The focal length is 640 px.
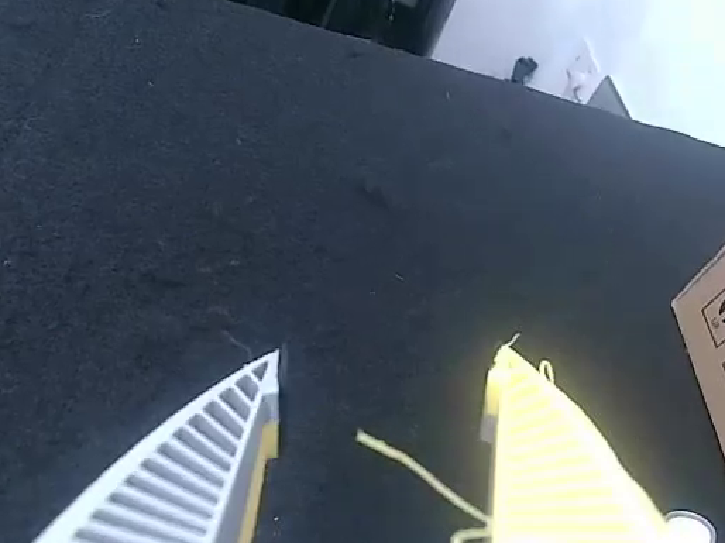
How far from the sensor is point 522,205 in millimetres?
347

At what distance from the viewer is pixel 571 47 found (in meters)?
1.518

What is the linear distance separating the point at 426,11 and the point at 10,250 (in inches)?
61.81

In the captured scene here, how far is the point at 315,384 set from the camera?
23.0 cm

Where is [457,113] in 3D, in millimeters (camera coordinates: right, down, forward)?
(58, -96, 390)

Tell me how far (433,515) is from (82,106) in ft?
0.748

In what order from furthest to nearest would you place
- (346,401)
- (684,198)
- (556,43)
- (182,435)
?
(556,43) → (684,198) → (346,401) → (182,435)

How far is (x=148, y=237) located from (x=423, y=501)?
14.3 centimetres

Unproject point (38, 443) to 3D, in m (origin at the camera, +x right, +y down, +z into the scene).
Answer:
(-0.095, 0.050, 0.187)

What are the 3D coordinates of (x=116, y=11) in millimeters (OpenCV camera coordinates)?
(-131, -139, 344)

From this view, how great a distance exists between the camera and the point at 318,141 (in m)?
0.328

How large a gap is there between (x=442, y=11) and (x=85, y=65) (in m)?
1.462

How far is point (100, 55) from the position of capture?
317 millimetres

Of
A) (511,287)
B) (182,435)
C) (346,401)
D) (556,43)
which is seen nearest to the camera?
(182,435)

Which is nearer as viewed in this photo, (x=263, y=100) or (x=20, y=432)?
(x=20, y=432)

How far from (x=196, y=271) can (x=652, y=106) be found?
1.154 m

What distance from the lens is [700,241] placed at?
37.7 cm

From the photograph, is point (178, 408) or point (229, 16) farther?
point (229, 16)

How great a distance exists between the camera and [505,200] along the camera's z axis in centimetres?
34.5

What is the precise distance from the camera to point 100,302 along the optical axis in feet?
0.739

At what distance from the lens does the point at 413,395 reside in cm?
24.0

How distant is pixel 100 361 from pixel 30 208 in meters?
0.074

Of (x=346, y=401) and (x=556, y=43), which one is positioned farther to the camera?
(x=556, y=43)
